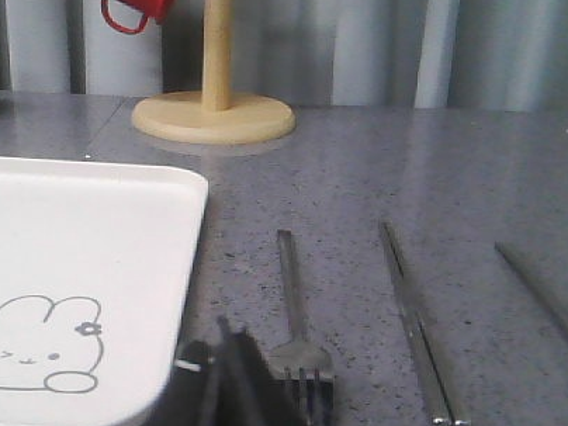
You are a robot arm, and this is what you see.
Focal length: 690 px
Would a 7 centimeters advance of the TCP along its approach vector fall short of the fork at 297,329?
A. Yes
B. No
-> A
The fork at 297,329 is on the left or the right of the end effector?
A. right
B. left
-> A
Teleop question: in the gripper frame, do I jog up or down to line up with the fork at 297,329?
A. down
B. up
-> A
